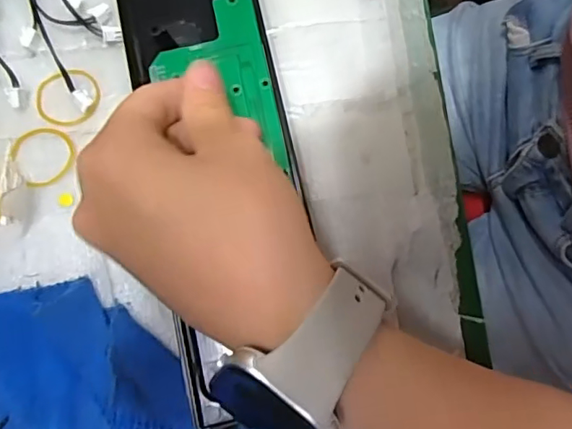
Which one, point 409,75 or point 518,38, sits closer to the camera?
point 409,75

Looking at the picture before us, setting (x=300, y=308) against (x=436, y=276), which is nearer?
(x=300, y=308)

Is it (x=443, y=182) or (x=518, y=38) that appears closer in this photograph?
(x=443, y=182)

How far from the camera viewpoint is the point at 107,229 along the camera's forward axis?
17.4 cm

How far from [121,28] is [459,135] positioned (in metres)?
0.33

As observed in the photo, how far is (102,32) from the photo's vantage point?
0.26 m

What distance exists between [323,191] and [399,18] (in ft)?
0.33

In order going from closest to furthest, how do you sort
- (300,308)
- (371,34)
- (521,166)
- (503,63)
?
(300,308), (371,34), (521,166), (503,63)

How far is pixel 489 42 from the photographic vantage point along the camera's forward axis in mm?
458

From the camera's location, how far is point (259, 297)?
0.513 ft

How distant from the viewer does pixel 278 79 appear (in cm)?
25.4

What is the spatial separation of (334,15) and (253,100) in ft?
0.22

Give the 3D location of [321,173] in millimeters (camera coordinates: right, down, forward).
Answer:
(17, -19, 245)

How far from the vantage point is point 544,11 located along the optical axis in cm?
40.6

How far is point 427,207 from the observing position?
0.804 ft

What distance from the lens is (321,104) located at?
25.2cm

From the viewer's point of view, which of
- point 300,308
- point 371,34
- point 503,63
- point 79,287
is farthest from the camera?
point 503,63

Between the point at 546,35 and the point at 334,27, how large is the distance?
23.3cm

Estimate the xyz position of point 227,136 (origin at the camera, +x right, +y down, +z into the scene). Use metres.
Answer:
(-0.021, -0.028, 0.188)

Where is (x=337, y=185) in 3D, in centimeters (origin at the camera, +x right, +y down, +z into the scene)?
(2.5, -1.4, 24.5)

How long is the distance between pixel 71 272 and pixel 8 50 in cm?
11.8

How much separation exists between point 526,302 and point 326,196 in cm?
28.0

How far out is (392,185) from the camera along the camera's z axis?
247 mm
